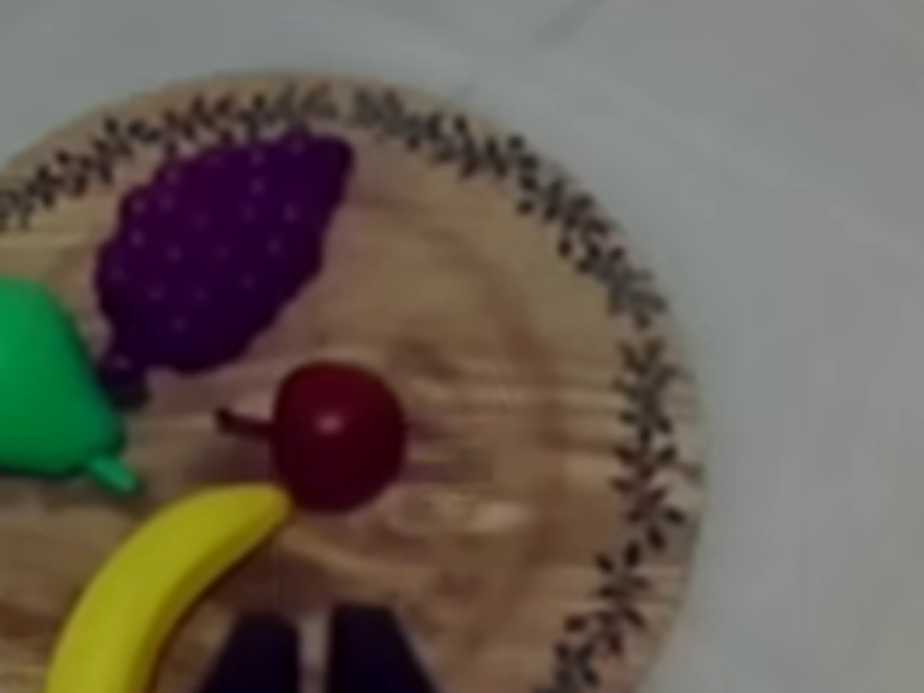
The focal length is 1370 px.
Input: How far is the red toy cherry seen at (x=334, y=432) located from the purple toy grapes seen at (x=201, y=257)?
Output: approx. 7.5 cm
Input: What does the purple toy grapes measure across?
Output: approx. 6.3 cm
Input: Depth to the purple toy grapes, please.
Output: approx. 45.0 cm
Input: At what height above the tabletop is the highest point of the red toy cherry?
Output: approx. 4.3 cm
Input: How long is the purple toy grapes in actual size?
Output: approx. 11.4 cm
